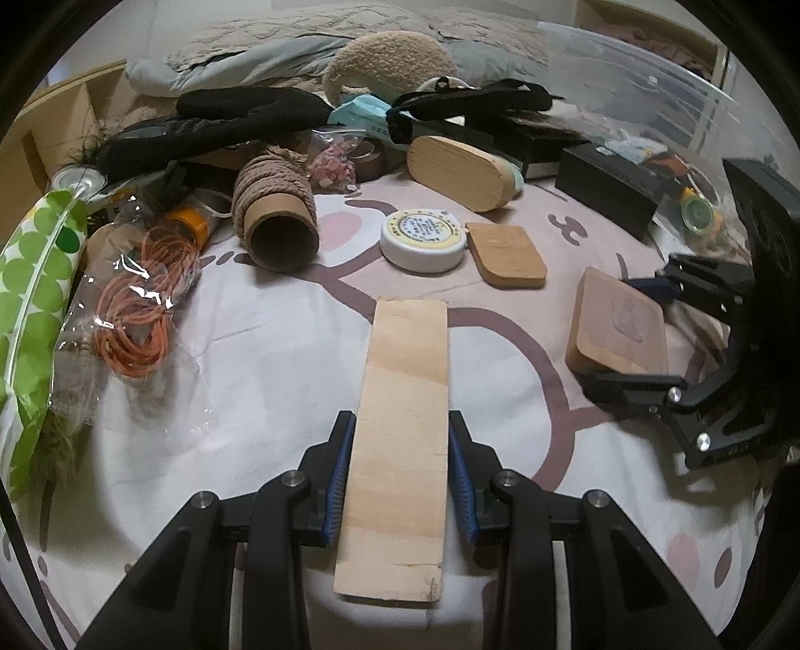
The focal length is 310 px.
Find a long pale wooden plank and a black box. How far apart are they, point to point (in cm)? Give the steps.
Long pale wooden plank: pixel (395, 497), depth ≈ 8.3 cm
Black box: pixel (623, 190), depth ≈ 18.1 cm
Offset in the image plane ≈ 25.7 cm
Depth offset = 18.1 - 8.3 = 9.8 cm
Total distance = sqrt(offset in the image plane^2 + depth offset^2) = sqrt(25.7^2 + 9.8^2) = 27.5 cm
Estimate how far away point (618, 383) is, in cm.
11.2
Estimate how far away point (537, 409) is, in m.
0.12
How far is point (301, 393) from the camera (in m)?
0.12
